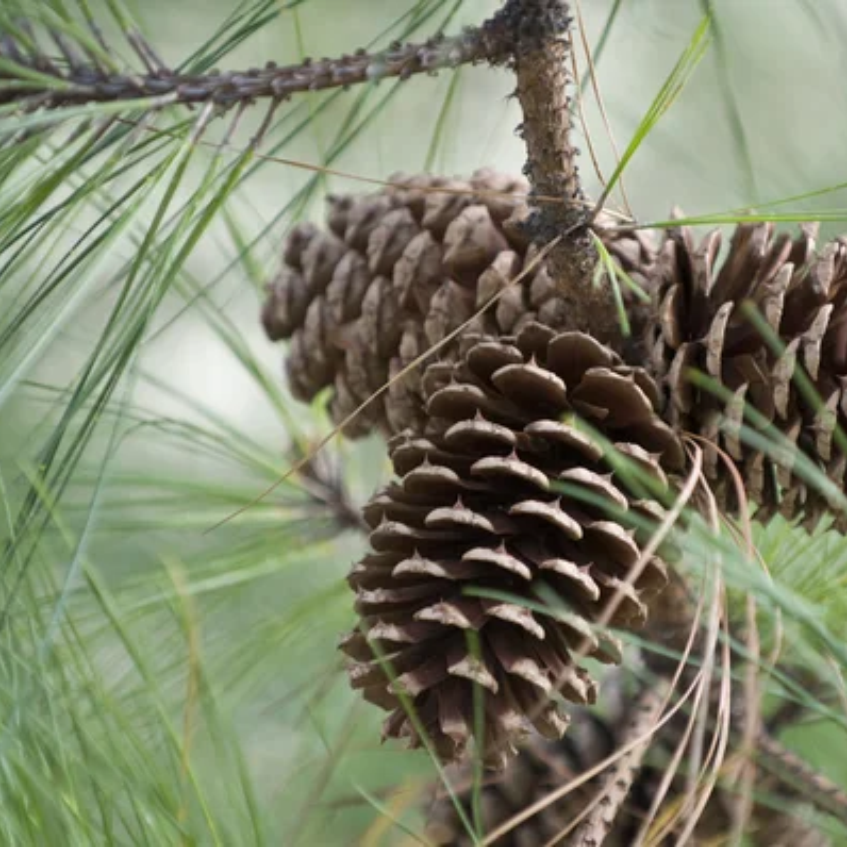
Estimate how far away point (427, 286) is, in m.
1.575
